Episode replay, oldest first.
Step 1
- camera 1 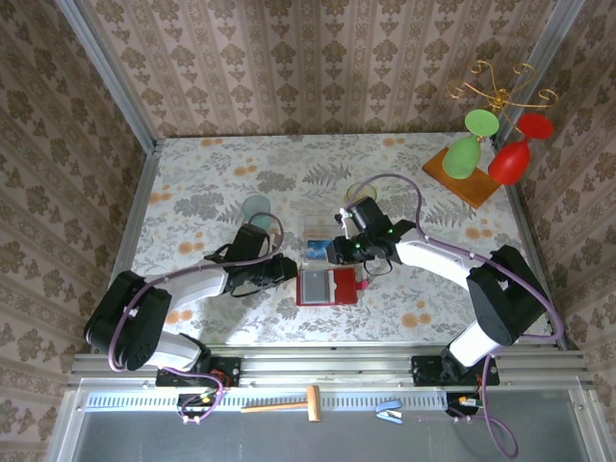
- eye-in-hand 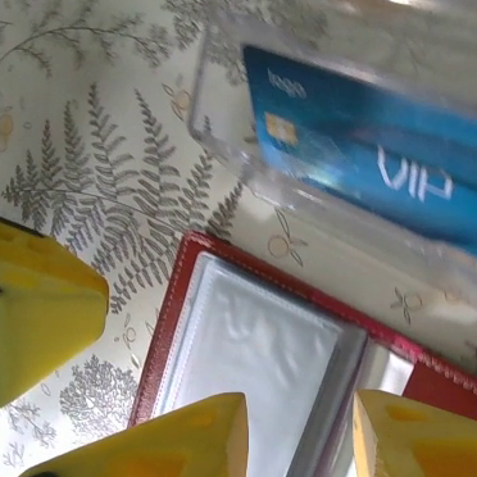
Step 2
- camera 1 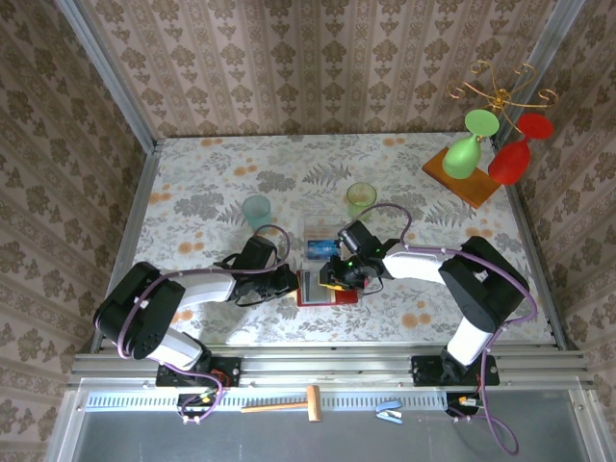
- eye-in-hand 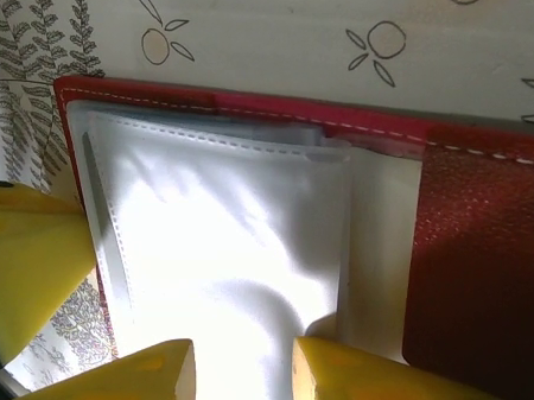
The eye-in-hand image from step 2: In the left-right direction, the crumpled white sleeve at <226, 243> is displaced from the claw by 0.004 metres left.
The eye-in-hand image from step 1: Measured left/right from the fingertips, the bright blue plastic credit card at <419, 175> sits 0.030 metres right.
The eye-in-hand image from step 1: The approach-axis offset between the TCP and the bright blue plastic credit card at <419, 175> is 0.049 metres.
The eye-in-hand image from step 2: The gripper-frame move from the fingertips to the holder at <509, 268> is 0.038 metres right, 0.032 metres up and 0.014 metres back.
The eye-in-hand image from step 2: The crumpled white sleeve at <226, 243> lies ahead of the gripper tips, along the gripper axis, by 0.015 metres.
